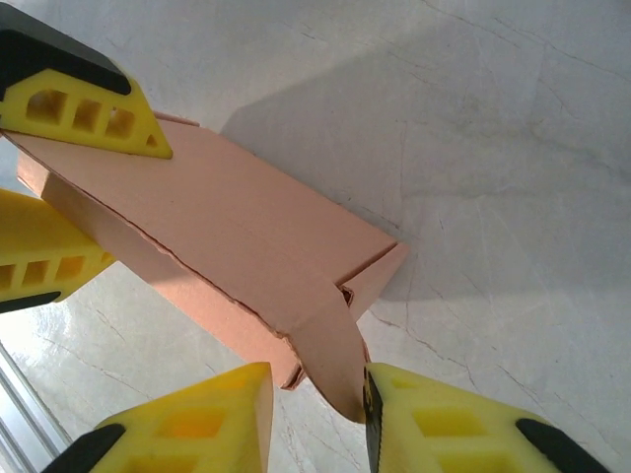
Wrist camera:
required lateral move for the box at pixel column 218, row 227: Left.
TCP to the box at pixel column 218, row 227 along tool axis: 3.8 cm.
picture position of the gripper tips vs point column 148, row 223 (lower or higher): Lower.
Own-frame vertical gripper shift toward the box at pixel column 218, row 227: Up.
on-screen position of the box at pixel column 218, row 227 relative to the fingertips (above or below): Above.
